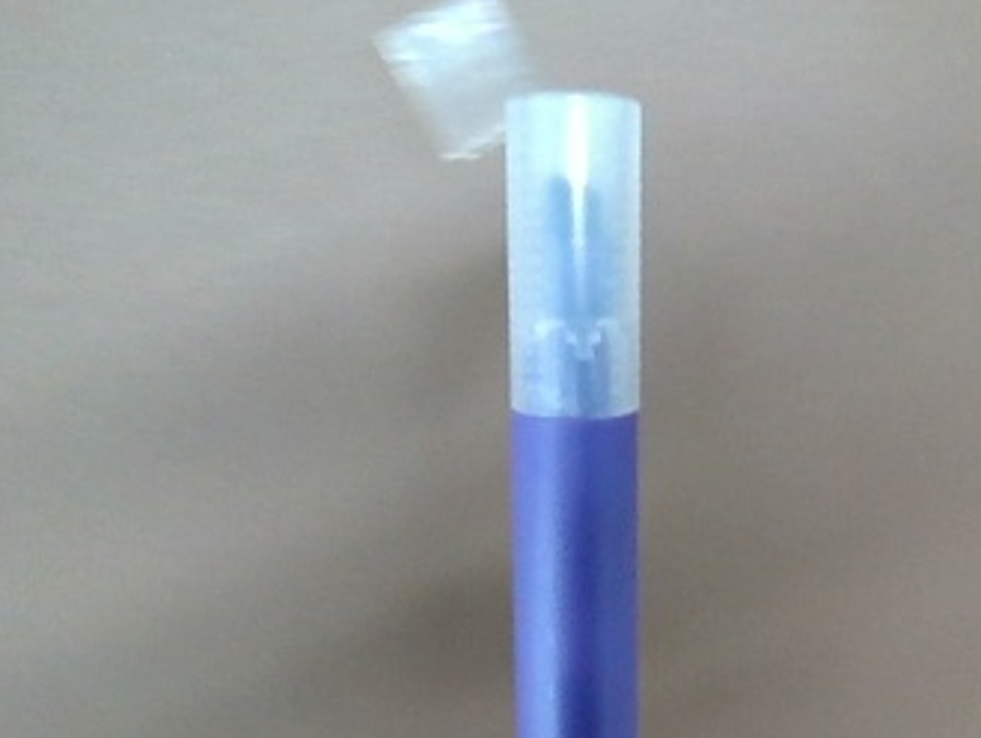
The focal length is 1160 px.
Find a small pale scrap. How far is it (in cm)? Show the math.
Pixel: (456, 58)
Opposite edges: (411, 102), (522, 47)
Apparent size = √((522 − 411)² + (102 − 47)²) = 124 px
Physical size ≈ 2.7 cm
Depth = focal length × physical size ÷ apparent size = 1160 × 2.7 ÷ 124 = 25.3 cm
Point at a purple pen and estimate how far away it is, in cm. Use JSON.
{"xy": [569, 141], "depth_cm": 12.6}
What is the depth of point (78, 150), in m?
0.245
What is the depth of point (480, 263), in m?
0.263
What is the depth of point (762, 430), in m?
0.284
